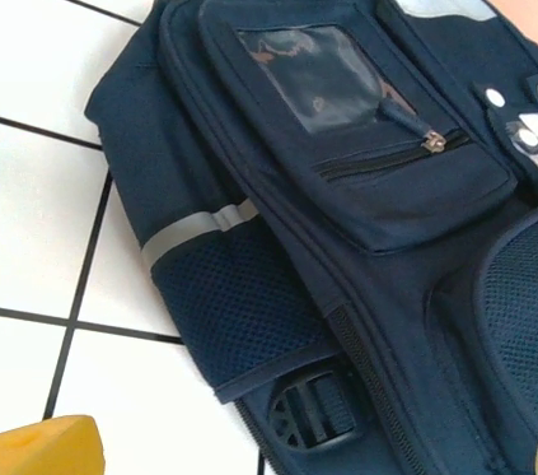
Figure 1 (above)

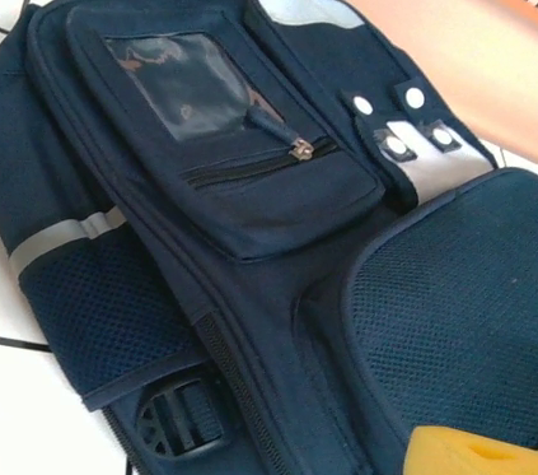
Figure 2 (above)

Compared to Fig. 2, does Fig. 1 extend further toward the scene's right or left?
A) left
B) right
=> A)
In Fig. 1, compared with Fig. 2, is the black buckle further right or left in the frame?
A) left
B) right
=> B)
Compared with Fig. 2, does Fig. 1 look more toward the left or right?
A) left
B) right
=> A)
